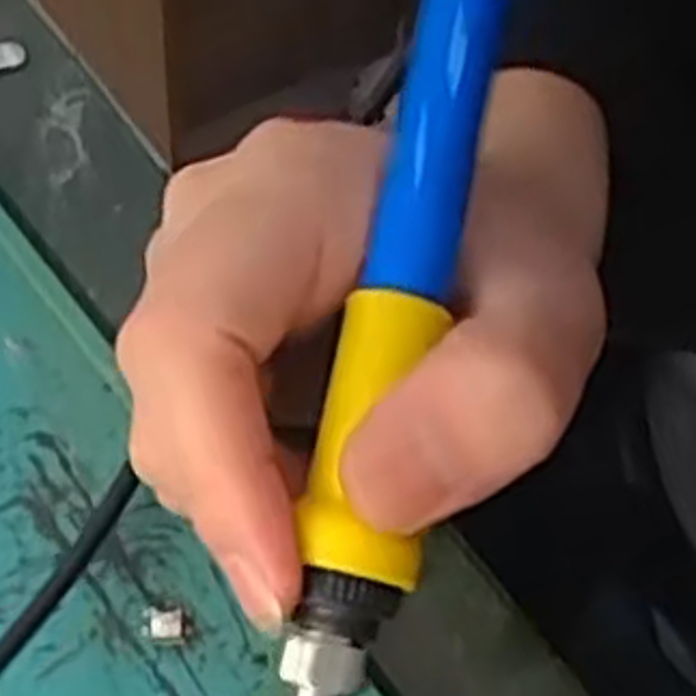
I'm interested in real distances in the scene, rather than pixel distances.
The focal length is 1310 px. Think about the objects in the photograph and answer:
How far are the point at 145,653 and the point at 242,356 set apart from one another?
0.089 meters

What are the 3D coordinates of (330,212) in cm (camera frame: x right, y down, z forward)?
(-0.3, -2.2, 21.3)

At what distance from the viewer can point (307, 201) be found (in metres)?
0.212

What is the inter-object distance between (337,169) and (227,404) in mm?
45

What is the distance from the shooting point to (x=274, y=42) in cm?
128.5

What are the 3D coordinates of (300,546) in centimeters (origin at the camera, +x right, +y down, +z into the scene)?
(-0.7, 3.0, 20.0)

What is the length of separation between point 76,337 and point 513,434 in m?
0.134

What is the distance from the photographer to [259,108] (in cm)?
132.9

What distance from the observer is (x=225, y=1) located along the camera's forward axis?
1218 mm

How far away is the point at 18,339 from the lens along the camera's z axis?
29.5 cm

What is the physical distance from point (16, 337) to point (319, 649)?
0.422 feet

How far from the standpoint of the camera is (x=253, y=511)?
0.196 m

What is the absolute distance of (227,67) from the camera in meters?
1.277

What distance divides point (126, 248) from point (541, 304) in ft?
0.421

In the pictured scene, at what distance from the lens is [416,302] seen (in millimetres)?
211

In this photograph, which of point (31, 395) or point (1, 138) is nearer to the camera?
point (31, 395)

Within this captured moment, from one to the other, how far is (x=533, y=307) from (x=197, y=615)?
10.0 centimetres

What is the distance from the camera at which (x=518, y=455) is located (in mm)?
197

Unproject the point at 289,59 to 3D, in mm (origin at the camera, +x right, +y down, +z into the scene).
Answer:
(-59, -281, 1310)
